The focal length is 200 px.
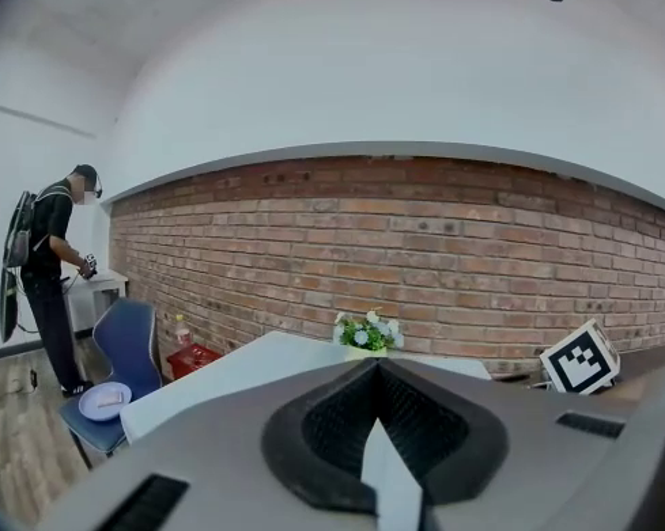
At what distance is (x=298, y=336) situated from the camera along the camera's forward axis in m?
0.796

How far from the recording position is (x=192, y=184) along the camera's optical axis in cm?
101.5

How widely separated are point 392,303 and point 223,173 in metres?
0.967

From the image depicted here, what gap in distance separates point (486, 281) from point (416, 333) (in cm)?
29.0

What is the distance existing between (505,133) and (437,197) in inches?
11.29

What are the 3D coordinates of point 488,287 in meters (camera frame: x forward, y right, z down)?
(0.540, 0.498, 0.075)

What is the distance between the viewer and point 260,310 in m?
0.863

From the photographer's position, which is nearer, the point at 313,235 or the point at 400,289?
the point at 400,289

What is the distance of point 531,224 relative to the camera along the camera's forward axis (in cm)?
47.2

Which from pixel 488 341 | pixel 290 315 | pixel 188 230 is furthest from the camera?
pixel 188 230

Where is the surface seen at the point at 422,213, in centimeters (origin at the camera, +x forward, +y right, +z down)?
(60.9, 28.8, -17.0)

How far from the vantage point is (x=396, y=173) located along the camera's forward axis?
63.1cm

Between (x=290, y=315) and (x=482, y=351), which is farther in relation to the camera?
(x=290, y=315)

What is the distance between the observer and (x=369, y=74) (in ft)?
1.673

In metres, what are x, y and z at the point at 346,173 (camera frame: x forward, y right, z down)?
(0.696, 0.041, -0.332)

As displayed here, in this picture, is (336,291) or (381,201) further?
(336,291)

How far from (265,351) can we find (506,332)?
0.815m

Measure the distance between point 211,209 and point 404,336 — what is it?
3.388 ft

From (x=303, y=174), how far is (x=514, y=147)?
2.345ft

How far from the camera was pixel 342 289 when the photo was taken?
724 millimetres

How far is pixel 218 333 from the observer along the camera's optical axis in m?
0.977

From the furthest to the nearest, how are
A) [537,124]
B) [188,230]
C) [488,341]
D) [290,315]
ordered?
[188,230] → [290,315] → [488,341] → [537,124]

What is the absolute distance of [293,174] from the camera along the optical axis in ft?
2.546
